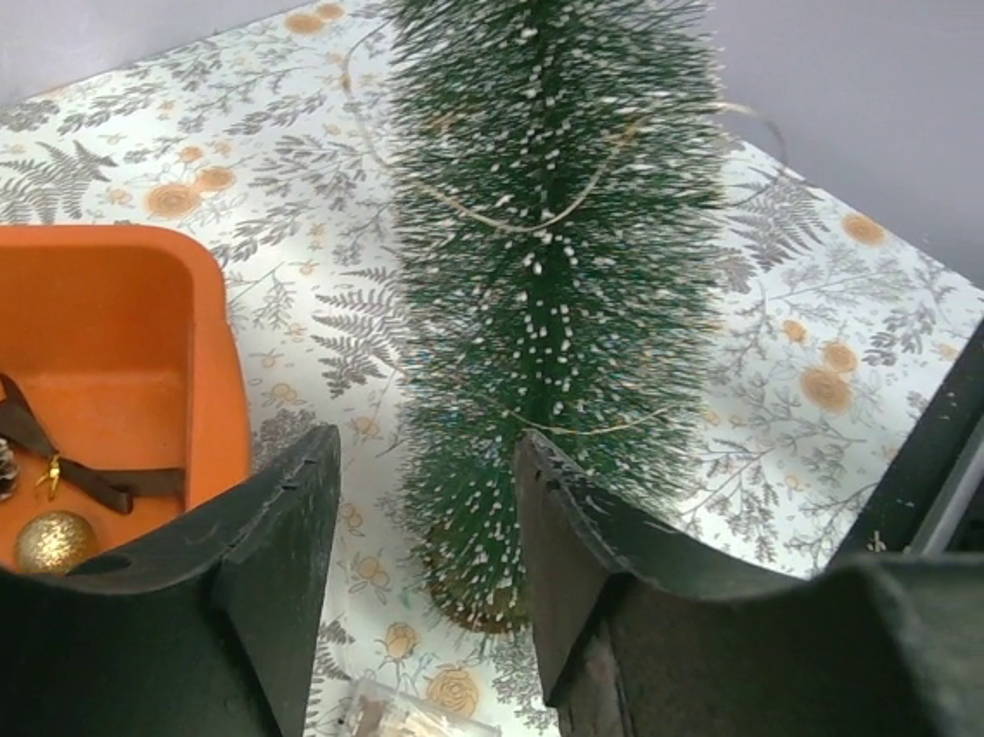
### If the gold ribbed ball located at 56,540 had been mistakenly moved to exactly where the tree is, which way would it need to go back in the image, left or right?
Left.

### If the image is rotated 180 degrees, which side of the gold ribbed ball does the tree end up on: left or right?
Left.

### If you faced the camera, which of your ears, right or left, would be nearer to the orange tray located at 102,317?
Right.

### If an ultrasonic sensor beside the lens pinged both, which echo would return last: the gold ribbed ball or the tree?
The gold ribbed ball.

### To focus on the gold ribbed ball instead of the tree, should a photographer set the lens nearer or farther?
Farther.

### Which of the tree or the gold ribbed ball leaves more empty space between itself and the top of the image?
The gold ribbed ball.

